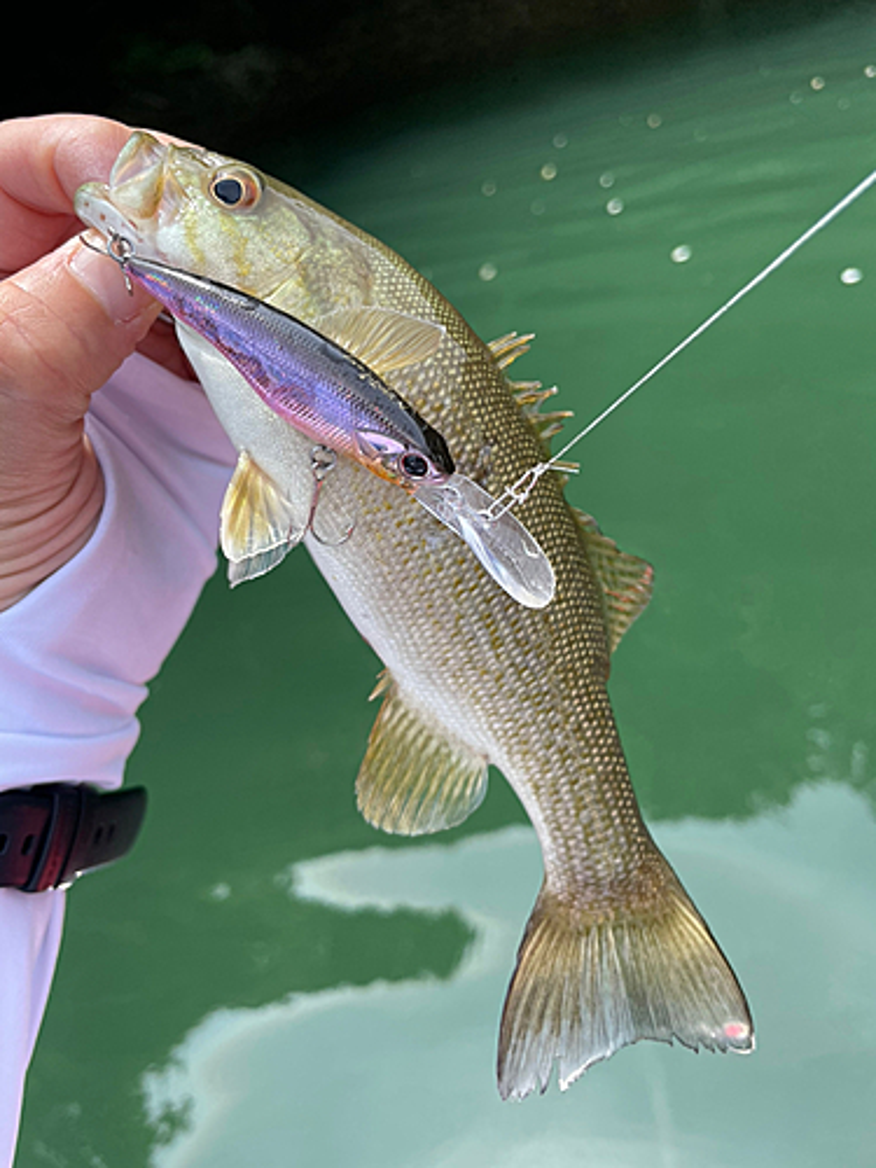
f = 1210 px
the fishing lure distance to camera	283 mm
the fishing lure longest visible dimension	135 mm
